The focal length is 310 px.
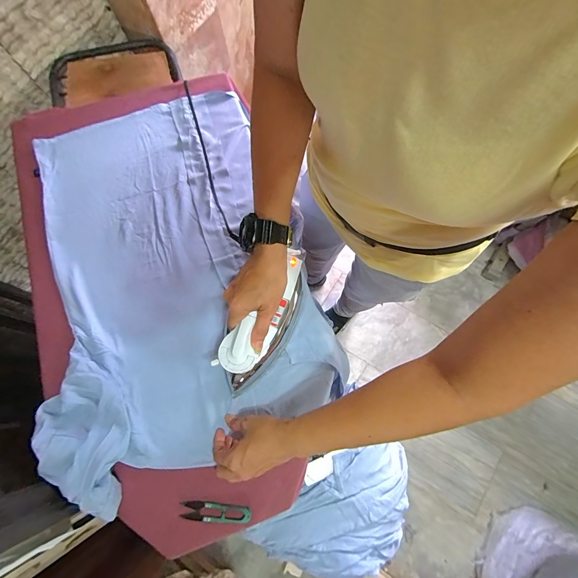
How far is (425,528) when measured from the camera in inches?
44.01

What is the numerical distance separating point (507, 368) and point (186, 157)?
0.627 meters

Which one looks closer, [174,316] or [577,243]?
[577,243]

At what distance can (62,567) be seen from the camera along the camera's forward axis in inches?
27.54

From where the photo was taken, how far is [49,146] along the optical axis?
615mm

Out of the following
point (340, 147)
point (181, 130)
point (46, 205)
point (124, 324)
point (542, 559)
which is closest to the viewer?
point (340, 147)

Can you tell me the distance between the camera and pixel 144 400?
48.3cm

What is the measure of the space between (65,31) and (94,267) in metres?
0.598

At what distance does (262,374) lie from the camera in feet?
1.658

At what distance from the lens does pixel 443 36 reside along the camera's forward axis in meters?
0.184

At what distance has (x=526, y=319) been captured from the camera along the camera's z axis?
215mm

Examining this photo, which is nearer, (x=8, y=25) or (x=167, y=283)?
(x=167, y=283)

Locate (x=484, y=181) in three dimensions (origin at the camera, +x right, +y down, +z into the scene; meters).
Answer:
(0.139, -0.076, 0.219)

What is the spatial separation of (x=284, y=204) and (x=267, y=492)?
0.416m

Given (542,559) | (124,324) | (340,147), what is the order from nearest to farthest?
1. (340,147)
2. (124,324)
3. (542,559)

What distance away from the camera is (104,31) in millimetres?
774

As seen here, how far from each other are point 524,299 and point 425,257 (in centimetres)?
24.7

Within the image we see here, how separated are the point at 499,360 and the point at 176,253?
0.504 metres

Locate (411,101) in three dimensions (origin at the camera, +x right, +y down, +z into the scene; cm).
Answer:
(9.0, -13.7, 22.4)

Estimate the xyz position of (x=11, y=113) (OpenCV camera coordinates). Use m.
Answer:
(-0.633, -0.400, 0.702)

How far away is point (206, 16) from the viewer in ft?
2.642

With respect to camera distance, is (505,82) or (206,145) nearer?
(505,82)
